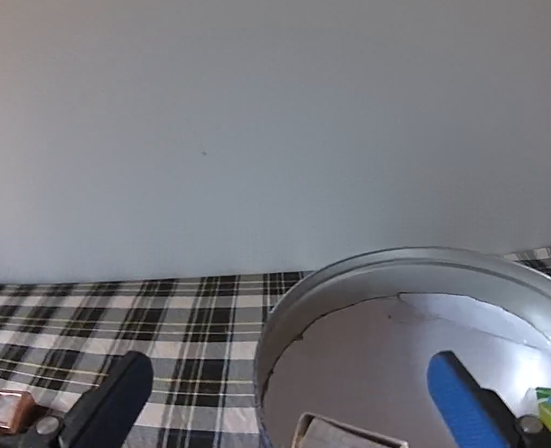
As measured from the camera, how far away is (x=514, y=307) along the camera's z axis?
0.248 metres

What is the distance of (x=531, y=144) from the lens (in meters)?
0.323

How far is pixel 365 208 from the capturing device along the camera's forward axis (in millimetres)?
351

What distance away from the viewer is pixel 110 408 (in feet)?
0.225

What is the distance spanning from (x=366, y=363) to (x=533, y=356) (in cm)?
15.3

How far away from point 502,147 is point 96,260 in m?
0.509

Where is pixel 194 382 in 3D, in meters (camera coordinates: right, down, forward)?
(-0.063, 0.118, 0.225)

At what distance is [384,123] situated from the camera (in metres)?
0.319

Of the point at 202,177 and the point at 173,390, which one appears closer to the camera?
the point at 173,390

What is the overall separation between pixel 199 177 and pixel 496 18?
38.5 cm

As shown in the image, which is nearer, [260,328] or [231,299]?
[260,328]

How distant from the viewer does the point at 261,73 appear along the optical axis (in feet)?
0.981

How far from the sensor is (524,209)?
358mm

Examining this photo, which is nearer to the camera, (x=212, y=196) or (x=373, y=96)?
(x=373, y=96)

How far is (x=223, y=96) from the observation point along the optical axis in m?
0.306

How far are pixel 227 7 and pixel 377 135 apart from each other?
0.199 meters

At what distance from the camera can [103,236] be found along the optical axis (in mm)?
351

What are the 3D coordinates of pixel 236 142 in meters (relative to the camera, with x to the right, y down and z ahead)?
(-0.039, -0.081, 0.324)

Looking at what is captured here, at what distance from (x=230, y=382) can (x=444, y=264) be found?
0.709 ft

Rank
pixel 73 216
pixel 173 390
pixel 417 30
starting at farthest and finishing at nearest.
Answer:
1. pixel 73 216
2. pixel 417 30
3. pixel 173 390

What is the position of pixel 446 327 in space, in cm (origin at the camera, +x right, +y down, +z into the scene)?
(15.1, 8.8, 25.4)

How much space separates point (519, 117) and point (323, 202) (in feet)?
0.890

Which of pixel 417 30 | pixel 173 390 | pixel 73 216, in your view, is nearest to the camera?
pixel 173 390
